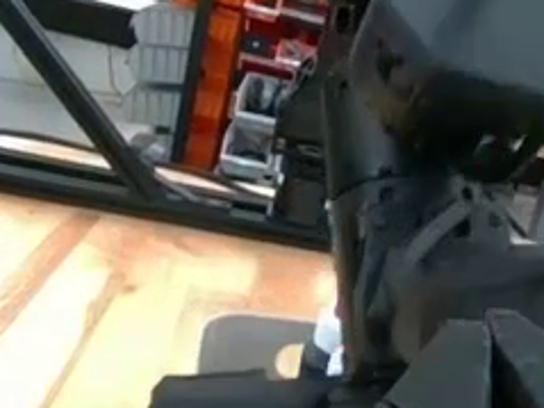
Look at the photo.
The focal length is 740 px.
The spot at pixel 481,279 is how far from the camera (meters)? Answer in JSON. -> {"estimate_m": 0.187}
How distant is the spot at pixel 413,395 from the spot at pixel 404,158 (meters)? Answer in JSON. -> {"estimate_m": 0.172}
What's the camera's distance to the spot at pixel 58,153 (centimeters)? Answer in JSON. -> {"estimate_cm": 78.6}
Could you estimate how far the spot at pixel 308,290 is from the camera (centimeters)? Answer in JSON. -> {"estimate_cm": 61.3}
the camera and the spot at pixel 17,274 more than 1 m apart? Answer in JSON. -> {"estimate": false}
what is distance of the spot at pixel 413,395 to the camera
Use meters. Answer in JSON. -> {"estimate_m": 0.074}
